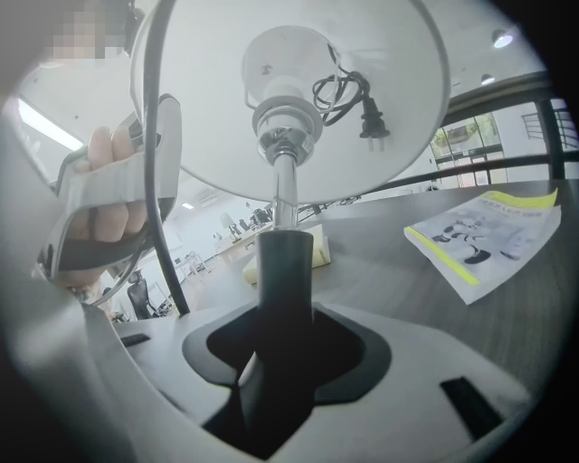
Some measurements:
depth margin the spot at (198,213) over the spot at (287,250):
456.2 cm
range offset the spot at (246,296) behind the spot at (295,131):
20.9 cm
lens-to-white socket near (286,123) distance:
9.3 cm
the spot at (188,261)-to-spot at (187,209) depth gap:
64.9 cm
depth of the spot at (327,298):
19.3 cm
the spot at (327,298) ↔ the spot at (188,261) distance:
507.4 cm
